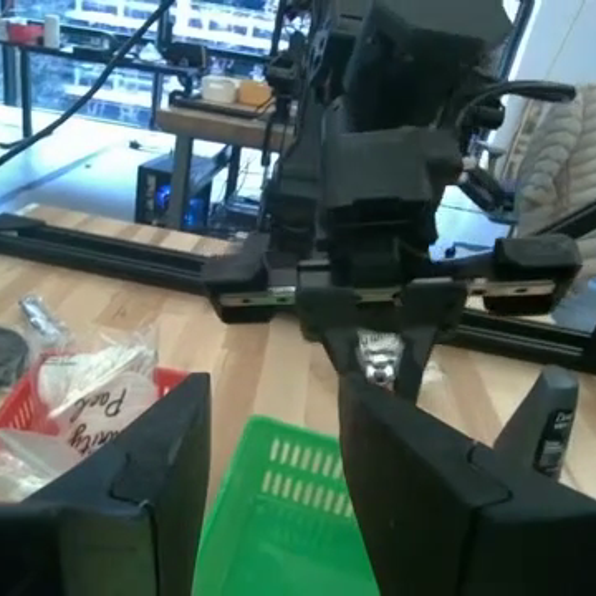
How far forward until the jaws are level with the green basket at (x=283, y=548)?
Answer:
Approx. 16.2 centimeters
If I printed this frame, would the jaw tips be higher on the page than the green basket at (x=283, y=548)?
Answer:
Yes
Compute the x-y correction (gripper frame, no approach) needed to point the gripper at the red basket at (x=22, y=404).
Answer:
14.4 centimeters to the left, 12.0 centimeters down
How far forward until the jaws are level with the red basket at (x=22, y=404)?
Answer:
Approx. 19.8 centimeters
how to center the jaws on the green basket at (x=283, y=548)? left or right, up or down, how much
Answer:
2.0 centimeters to the right, 20.0 centimeters down
